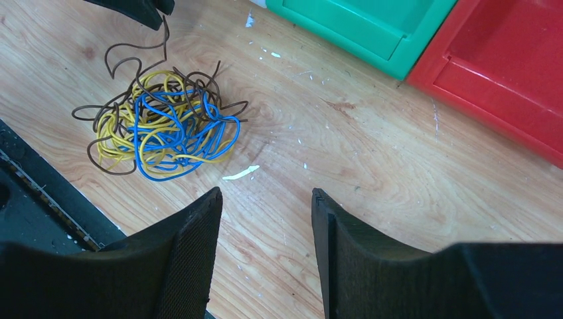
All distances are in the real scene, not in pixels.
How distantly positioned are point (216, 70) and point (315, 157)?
120mm

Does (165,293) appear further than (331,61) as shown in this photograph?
No

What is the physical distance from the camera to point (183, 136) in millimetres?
199

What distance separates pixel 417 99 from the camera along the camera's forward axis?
0.220m

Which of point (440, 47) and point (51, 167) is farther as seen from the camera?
point (51, 167)

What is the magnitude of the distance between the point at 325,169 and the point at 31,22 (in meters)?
0.359

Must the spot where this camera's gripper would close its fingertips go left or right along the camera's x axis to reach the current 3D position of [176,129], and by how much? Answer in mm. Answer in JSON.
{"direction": "left", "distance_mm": 66}

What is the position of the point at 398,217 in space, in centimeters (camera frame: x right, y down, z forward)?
(9.0, 4.5, 21.4)

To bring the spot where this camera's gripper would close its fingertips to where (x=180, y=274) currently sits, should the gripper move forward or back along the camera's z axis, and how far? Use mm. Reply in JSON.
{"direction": "back", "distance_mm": 68}

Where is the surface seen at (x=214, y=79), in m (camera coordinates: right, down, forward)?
(-0.058, -0.071, 0.259)

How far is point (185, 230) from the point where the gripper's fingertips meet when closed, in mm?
65

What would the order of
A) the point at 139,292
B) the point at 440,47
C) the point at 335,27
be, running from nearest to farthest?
the point at 139,292 < the point at 440,47 < the point at 335,27

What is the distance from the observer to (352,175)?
0.224 meters

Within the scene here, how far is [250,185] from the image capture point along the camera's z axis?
0.791 feet

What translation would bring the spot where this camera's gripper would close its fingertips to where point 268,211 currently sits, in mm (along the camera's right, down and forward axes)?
(-3, 24, 87)

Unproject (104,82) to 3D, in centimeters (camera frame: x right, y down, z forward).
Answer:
(-17.5, -7.6, 28.4)

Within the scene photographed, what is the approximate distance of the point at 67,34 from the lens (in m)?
0.301

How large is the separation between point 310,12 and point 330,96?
64mm

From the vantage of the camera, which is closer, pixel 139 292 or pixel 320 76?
pixel 139 292

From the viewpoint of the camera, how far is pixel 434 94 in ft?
0.625

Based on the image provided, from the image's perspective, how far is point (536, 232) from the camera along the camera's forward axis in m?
0.195

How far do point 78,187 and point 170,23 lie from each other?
0.603 ft

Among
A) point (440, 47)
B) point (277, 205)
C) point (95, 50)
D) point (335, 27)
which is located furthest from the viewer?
point (95, 50)

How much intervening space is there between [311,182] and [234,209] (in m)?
0.069

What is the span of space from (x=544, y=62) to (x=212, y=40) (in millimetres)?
262

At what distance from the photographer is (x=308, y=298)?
0.222 metres

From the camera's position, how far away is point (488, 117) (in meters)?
0.180
